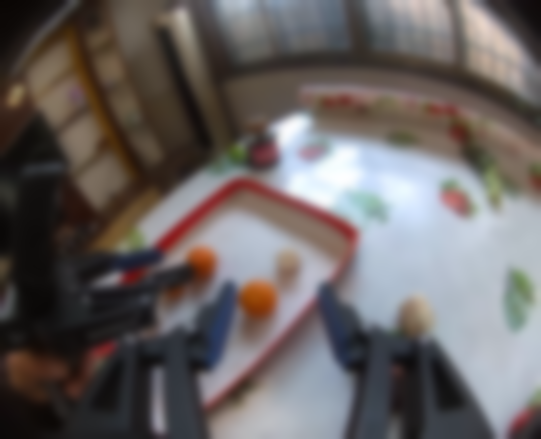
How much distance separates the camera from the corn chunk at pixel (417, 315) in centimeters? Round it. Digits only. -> 13
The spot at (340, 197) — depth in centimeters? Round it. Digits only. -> 27
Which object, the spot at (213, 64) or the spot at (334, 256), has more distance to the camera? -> spot at (213, 64)
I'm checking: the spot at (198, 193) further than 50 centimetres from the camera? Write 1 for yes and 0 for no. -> 0
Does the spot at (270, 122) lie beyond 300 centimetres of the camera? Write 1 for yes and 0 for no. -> 0
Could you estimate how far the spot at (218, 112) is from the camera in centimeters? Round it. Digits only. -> 165
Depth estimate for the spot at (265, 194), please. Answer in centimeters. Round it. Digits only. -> 28
